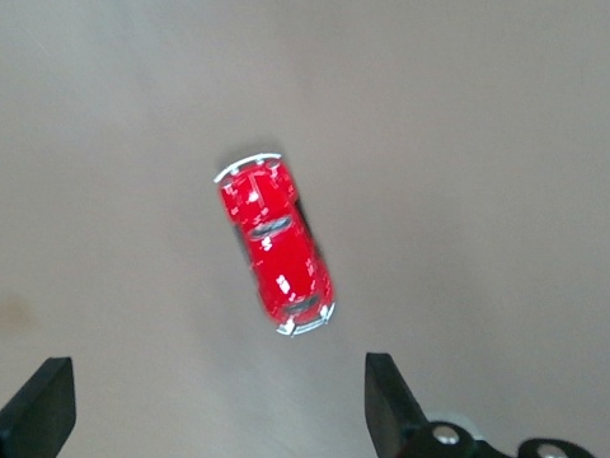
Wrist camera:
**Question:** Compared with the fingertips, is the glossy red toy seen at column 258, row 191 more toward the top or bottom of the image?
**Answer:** Top.

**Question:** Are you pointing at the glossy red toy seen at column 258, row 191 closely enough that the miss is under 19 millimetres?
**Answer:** No.

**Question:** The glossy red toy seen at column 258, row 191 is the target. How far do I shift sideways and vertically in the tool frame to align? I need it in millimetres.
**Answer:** right 13, up 42

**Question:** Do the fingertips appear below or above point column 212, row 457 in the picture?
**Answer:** Above.

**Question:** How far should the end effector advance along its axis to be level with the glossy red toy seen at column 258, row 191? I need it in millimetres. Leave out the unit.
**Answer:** 142

